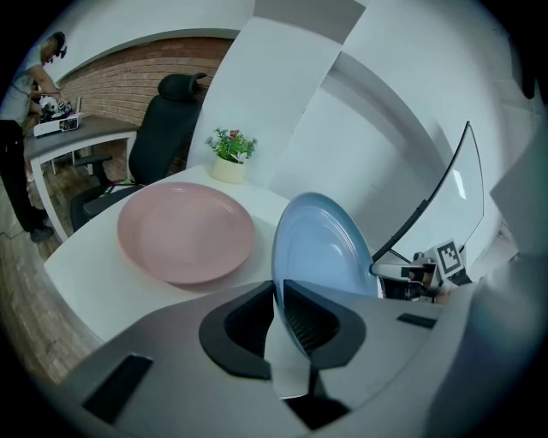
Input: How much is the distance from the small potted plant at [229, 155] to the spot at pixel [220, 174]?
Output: 7.6 cm
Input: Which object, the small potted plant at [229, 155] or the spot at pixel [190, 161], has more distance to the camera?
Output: the spot at pixel [190, 161]
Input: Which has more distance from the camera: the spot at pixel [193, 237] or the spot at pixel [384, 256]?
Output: the spot at pixel [384, 256]
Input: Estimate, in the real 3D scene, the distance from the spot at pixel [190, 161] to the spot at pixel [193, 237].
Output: 52.8 cm
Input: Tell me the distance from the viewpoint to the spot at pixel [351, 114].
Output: 52.5 cm
